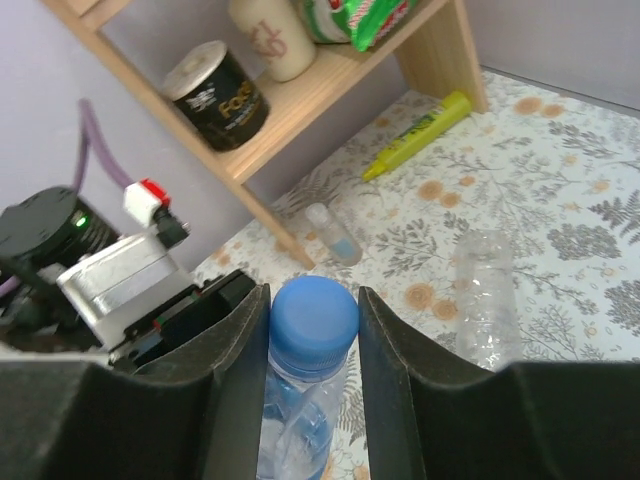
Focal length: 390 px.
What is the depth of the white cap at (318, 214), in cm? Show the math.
Physical size ≈ 3.4 cm
Endpoints: (312, 205), (326, 226)
Size in the image = √((326 - 312)² + (226 - 205)²) = 25 px
Distance from the camera = focal length · physical size / size in the image = 390 · 3.4 / 25 = 53.0 cm
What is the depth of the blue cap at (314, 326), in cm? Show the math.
Physical size ≈ 3.5 cm
Endpoints: (314, 276), (314, 378)
Size in the image = 378 - 276 = 102 px
Distance from the camera = focal length · physical size / size in the image = 390 · 3.5 / 102 = 13.4 cm
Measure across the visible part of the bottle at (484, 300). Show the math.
Physical size ≈ 6.5 cm
Endpoints: (456, 301), (514, 299)
Size in the image = √((514 - 456)² + (301 - 299)²) = 58 px
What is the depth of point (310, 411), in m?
0.163
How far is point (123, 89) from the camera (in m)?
0.600
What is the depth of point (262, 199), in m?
0.793
